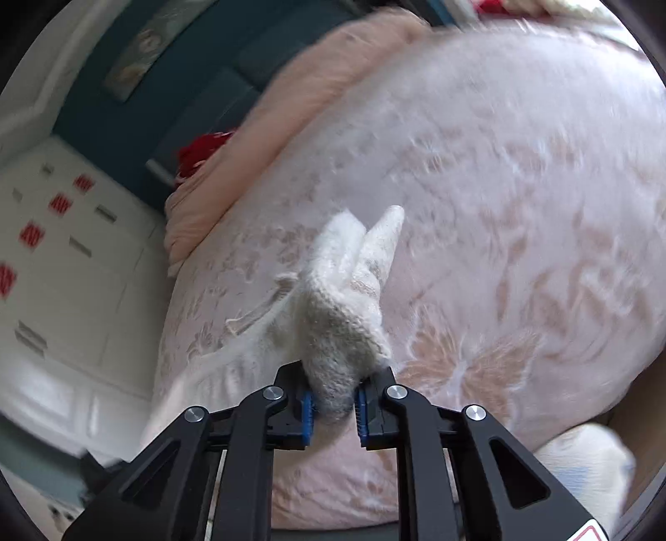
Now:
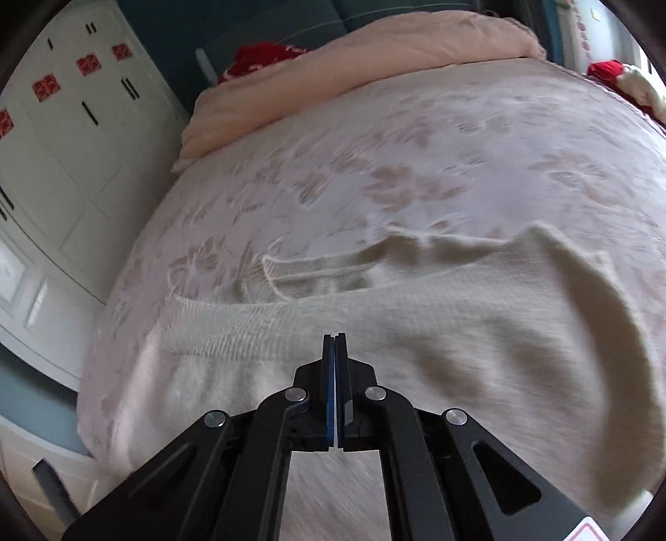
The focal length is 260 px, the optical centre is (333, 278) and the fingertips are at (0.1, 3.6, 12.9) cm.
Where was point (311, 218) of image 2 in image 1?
[253, 289]
